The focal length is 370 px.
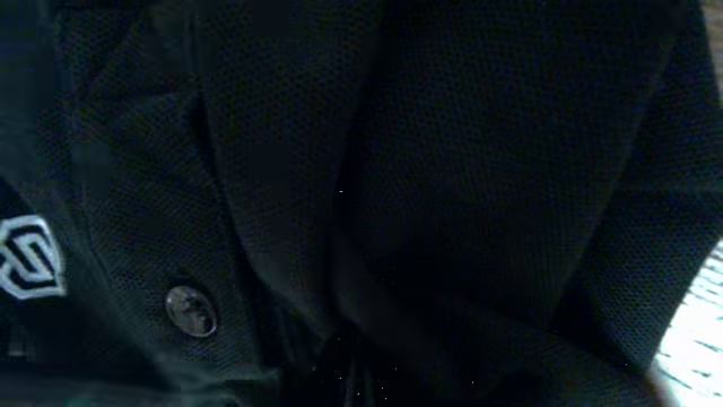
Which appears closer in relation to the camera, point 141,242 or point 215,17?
point 215,17

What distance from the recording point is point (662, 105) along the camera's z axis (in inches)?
2.45

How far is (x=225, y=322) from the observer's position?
0.09m

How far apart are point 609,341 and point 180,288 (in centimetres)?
10.2

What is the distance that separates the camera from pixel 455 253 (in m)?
0.08

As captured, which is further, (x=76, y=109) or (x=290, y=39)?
(x=76, y=109)

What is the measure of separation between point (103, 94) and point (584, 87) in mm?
100

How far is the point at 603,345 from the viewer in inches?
3.14

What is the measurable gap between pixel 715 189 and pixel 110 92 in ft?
0.40

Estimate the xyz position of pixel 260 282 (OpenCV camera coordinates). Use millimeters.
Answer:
(-24, 20, 90)

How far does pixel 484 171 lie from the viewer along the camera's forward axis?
69mm

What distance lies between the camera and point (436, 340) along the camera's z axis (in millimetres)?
78

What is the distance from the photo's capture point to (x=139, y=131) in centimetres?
8.3

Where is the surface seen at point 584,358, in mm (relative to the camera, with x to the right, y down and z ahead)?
(48, 33, 77)

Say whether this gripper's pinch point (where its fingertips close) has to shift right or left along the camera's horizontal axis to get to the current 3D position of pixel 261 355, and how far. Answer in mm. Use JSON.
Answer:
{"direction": "left", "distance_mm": 25}

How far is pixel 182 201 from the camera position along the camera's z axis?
3.34 inches

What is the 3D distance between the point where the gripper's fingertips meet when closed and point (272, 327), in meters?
0.02

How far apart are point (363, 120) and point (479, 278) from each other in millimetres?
42

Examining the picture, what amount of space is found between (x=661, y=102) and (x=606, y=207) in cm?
2.0

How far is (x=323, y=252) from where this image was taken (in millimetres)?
82

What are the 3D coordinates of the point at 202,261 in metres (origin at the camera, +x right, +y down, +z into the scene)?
(-0.038, 0.014, 0.089)

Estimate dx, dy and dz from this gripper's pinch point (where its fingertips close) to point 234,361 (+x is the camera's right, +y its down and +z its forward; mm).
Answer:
(-33, 8, 3)

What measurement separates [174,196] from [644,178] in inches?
3.83

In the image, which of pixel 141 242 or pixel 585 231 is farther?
pixel 141 242
